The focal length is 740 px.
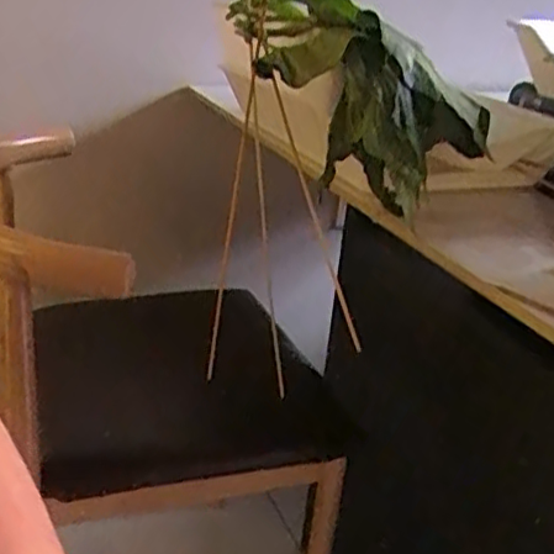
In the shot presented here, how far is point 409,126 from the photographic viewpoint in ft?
1.894

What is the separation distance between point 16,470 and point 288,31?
433 millimetres

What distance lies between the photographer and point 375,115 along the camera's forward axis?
1.903ft

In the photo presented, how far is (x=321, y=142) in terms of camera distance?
65.1 cm

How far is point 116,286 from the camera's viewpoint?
2.142 ft

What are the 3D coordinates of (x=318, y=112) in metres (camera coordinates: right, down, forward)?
(0.036, -0.143, 0.650)

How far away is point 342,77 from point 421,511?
0.534m

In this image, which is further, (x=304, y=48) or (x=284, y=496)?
(x=284, y=496)

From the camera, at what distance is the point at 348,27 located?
22.22 inches

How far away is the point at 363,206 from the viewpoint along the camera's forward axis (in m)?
0.664

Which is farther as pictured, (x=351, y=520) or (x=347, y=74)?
(x=351, y=520)

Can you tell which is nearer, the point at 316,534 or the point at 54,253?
the point at 54,253

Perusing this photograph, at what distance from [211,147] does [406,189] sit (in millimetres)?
492

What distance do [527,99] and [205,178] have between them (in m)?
0.436

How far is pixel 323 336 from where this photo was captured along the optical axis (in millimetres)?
948

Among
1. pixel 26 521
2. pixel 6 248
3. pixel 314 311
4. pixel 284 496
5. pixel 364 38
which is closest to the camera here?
pixel 26 521

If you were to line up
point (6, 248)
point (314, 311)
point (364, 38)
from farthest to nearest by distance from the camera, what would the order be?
point (314, 311), point (6, 248), point (364, 38)

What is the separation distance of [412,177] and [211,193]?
477 mm

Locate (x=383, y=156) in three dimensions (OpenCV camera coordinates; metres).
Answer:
(0.084, -0.096, 0.591)

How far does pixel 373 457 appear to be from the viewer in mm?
905

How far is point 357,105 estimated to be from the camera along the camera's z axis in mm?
590

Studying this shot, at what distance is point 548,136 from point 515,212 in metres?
0.121

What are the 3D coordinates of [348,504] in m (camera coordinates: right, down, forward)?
(0.092, 0.292, 0.956)
